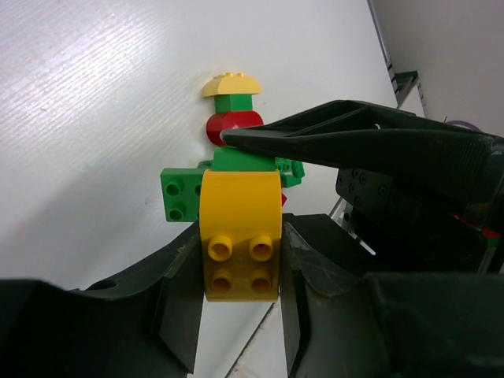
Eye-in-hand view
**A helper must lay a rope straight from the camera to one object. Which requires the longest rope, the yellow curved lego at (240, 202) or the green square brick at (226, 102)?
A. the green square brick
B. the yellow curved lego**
A

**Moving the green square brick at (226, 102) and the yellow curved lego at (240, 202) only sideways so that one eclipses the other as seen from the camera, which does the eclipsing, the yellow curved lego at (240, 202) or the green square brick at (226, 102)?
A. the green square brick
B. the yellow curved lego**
B

